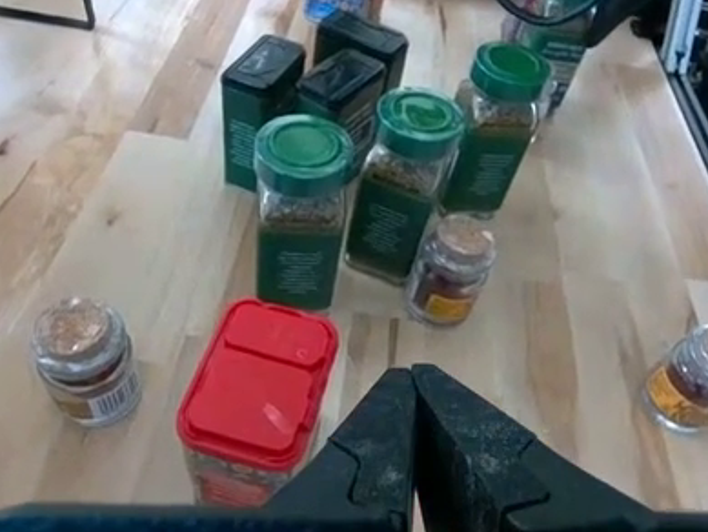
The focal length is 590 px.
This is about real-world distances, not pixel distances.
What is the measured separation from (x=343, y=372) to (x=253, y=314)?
0.096 meters

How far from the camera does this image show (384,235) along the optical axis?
1.102ft

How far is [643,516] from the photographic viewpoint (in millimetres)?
35

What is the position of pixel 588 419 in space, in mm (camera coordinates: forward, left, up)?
(320, -128, -84)

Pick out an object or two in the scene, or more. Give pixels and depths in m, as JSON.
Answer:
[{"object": "red tin", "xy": [259, 394], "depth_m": 0.214}]

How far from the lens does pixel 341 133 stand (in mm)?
277

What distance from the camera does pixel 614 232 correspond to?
1.383 feet

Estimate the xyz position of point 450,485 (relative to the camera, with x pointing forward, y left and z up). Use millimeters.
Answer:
(76, -13, -29)

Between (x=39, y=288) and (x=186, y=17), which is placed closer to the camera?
(x=39, y=288)

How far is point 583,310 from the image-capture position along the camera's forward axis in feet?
1.214

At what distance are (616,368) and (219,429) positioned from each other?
245 mm

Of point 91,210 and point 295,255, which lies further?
point 91,210

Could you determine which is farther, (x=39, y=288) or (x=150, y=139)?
(x=150, y=139)

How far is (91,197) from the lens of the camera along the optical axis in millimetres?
376

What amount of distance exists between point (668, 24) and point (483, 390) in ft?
1.561

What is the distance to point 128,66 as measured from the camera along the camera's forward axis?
0.472m

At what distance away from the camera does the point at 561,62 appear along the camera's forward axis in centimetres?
46.6

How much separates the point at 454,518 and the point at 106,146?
39.8cm
